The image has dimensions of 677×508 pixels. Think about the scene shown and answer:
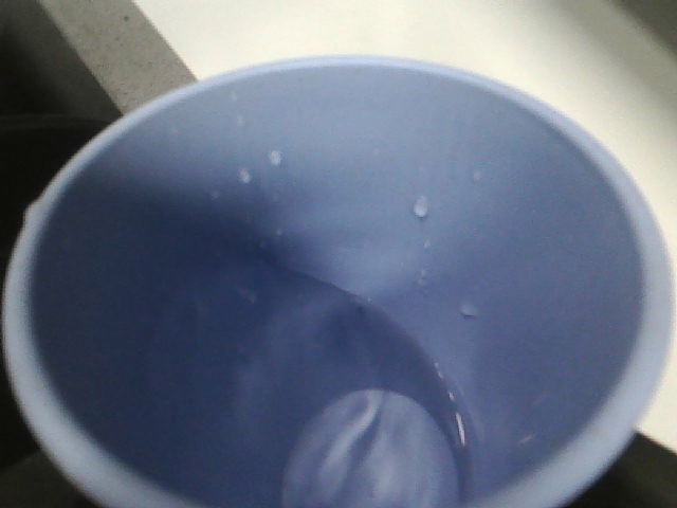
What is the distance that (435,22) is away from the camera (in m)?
0.367

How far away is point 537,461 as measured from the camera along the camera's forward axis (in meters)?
0.072

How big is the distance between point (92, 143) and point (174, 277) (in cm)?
3.2

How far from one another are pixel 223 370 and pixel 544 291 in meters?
0.073

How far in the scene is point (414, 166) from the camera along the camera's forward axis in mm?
114

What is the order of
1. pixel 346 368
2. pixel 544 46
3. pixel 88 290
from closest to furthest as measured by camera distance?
pixel 88 290, pixel 346 368, pixel 544 46

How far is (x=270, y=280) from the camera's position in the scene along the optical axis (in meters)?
0.128

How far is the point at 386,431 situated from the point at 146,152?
0.088 meters

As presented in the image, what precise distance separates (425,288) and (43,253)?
0.079 metres

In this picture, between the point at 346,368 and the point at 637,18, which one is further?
the point at 637,18

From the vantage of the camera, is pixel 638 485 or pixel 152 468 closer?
pixel 638 485

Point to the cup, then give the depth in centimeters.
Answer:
(339, 265), 12.8 centimeters

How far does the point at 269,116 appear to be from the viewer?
0.119 metres

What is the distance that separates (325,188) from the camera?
12.4 cm

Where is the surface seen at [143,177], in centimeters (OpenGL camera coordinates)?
(-3.6, 1.2, -9.4)

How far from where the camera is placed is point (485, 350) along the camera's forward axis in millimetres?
108

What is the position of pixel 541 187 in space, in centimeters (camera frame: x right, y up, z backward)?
(3.5, 1.0, -9.1)

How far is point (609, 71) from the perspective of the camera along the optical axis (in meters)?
0.313
